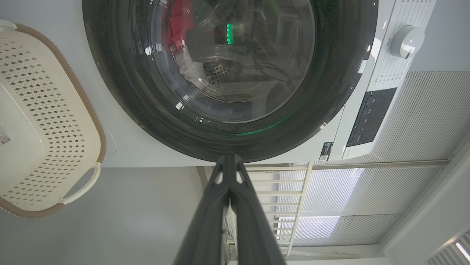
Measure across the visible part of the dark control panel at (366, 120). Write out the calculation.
Real size ≈ 14.9 cm
Edges: (356, 145), (381, 89)
Size in pixels = √((381 − 356)² + (145 − 89)²) = 61 px
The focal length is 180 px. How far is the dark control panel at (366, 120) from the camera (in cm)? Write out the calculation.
Depth = focal length × real size / size in pixels = 180 × 14.9 / 61 = 44.0 cm
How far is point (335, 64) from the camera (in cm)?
31.2
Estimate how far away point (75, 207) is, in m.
0.486
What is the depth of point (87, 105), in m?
0.395
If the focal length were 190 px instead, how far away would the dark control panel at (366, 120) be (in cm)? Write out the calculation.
Depth = focal length × real size / size in pixels = 190 × 14.9 / 61 = 46.4 cm
